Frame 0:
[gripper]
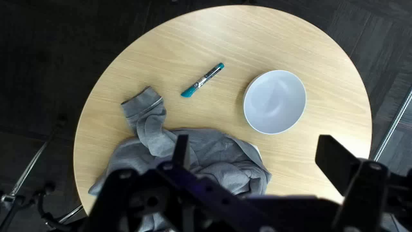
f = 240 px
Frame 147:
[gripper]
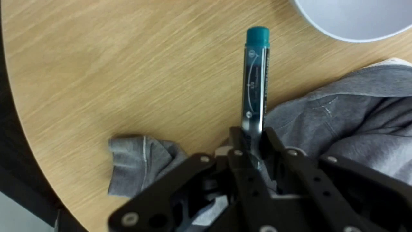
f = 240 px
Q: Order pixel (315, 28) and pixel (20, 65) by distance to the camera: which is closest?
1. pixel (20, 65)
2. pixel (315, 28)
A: 2
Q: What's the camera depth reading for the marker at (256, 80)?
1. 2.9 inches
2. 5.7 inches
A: 2
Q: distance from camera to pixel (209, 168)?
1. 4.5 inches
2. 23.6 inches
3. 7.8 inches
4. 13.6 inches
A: 1
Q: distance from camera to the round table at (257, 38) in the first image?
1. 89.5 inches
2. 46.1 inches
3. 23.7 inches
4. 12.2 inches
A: 3
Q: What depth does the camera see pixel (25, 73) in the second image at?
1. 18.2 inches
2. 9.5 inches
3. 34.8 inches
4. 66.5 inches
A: 2
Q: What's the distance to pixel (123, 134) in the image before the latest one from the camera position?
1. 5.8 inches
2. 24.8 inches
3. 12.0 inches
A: 2
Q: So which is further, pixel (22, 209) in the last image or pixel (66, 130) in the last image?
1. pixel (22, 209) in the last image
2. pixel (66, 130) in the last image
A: 1
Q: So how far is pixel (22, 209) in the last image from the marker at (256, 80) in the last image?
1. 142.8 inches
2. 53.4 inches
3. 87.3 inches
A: 2
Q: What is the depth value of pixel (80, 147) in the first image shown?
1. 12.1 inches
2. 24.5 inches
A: 2
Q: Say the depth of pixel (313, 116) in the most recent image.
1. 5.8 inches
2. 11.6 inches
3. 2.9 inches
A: 2
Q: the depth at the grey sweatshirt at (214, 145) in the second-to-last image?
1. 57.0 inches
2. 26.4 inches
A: 2
